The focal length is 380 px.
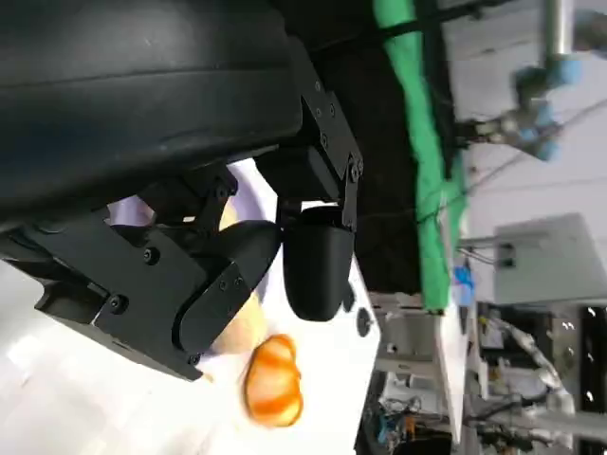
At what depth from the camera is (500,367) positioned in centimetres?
279.7

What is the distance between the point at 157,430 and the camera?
0.311m

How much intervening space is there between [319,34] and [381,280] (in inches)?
26.22

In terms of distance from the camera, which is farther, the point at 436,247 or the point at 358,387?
the point at 436,247

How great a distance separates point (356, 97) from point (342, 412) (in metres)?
0.676

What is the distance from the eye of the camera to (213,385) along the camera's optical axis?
373 millimetres

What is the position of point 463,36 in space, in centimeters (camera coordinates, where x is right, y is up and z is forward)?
(71.7, 89.6, 171.3)

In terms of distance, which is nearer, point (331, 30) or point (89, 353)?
point (89, 353)

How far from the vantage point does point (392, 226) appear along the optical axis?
99.1cm

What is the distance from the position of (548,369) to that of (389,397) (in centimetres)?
96.8

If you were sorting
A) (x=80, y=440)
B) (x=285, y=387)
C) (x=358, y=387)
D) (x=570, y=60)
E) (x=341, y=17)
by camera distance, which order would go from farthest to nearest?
(x=570, y=60) > (x=341, y=17) > (x=358, y=387) > (x=285, y=387) > (x=80, y=440)

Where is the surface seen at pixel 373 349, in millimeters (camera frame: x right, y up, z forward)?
(135, -251, 776)

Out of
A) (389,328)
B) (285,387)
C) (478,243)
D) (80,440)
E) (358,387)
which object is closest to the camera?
(80,440)

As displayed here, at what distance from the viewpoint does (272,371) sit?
0.418 metres

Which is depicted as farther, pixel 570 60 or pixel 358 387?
pixel 570 60

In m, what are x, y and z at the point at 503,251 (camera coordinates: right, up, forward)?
(0.771, -0.090, 1.472)

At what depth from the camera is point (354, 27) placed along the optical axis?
0.833 m

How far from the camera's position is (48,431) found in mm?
240

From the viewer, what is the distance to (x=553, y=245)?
1.354 metres

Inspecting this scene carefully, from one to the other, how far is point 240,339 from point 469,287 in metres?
1.258

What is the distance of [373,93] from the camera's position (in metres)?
0.868

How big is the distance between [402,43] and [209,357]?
808mm

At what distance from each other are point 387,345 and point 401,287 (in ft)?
5.732
